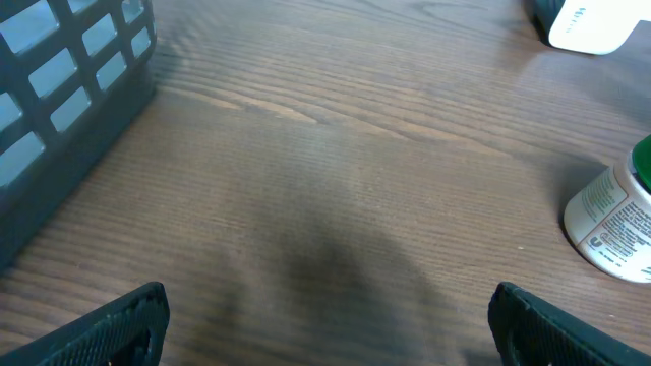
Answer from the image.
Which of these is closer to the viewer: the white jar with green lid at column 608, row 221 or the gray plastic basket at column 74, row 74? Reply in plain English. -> The nearer one is the gray plastic basket.
